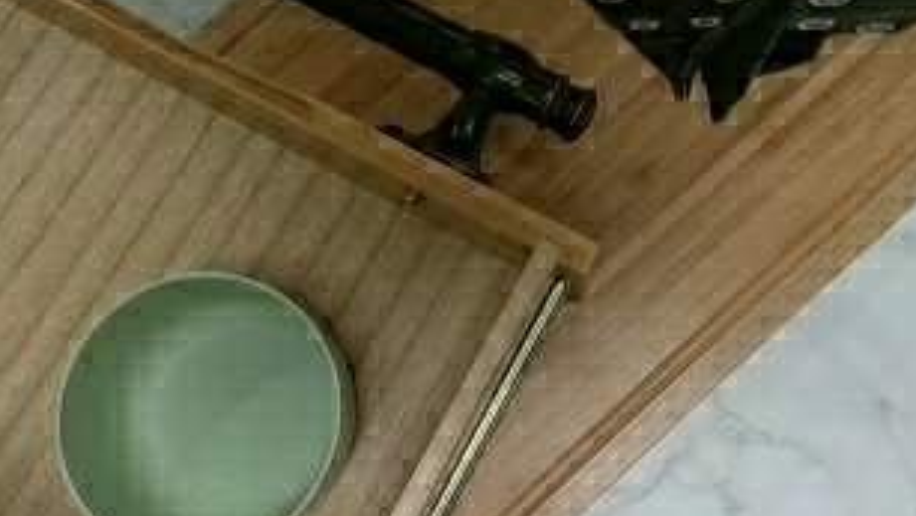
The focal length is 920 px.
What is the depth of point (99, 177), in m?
0.425
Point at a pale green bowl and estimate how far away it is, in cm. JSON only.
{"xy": [198, 410], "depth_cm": 40.9}
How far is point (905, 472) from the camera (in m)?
0.429
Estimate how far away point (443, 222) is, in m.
0.398
